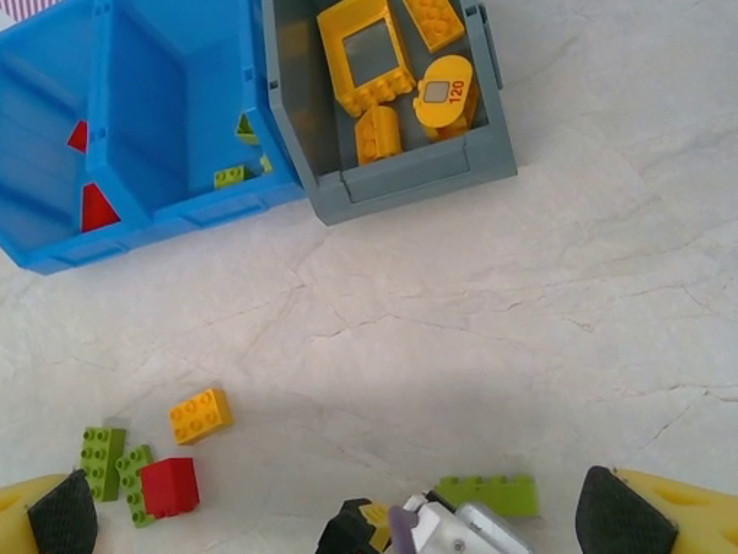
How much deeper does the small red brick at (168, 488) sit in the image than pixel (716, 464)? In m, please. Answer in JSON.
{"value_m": 0.082}
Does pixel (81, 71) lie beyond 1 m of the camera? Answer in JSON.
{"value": false}
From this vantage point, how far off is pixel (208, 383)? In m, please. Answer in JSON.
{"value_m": 0.492}
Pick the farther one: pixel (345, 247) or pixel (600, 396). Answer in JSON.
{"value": "pixel (345, 247)"}
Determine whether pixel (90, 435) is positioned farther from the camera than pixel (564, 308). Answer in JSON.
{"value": true}
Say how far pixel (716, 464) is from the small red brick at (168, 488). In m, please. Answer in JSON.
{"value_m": 0.385}
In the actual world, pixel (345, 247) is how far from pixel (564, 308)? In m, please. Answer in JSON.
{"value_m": 0.179}
